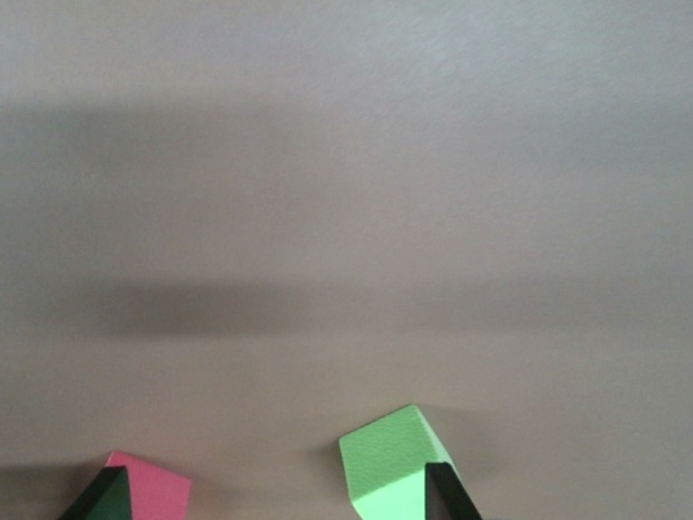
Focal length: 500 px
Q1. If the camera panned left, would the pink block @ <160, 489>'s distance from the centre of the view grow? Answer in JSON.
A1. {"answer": "no"}

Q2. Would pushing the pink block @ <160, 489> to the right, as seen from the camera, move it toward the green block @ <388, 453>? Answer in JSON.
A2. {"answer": "yes"}

